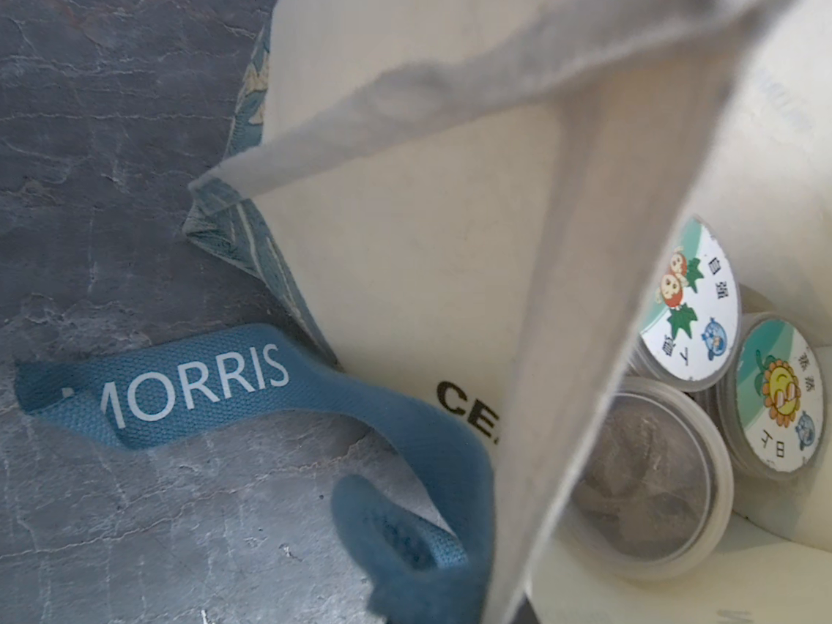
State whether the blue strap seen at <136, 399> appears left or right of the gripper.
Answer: left
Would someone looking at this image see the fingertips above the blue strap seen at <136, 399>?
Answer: no
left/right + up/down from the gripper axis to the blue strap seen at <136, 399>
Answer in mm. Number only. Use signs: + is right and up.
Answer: [-130, -31]
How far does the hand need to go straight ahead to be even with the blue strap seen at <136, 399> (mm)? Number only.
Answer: 101
